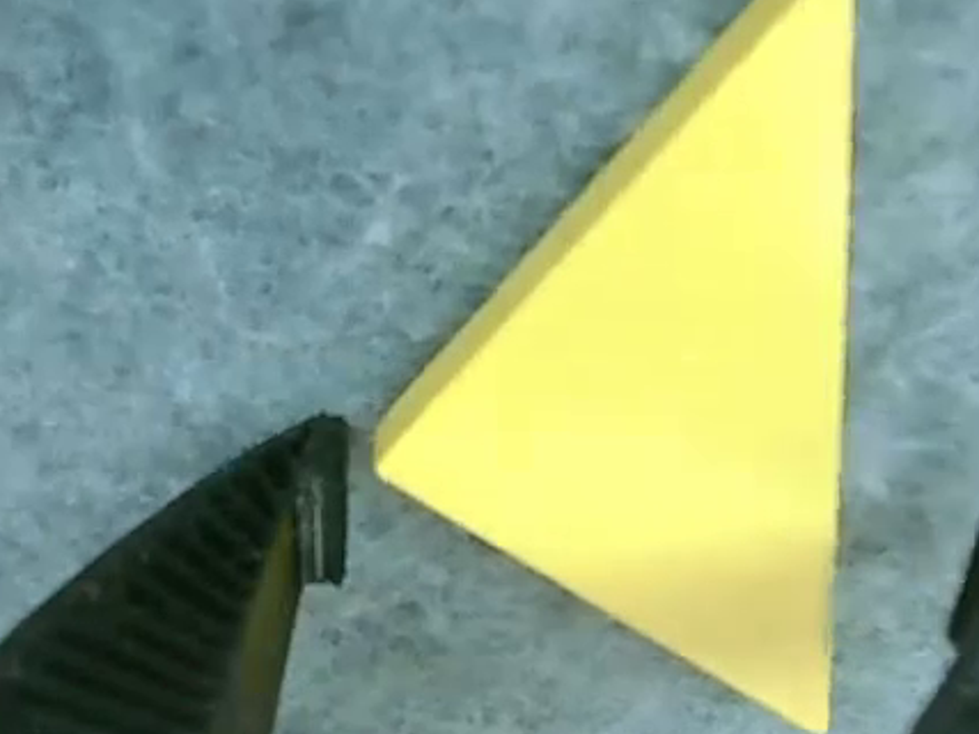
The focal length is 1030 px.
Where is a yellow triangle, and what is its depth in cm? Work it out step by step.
Position in the image: (629, 423)
Edge pixels: (471, 320), (842, 336)
Size in the image = √((842 - 471)² + (336 - 320)²) = 371 px
Physical size ≈ 3.8 cm
Distance = focal length × physical size / size in the image = 1030 × 3.8 / 371 = 10.5 cm
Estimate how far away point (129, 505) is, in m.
0.126
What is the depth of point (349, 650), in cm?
13.7
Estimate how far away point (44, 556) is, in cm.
13.1
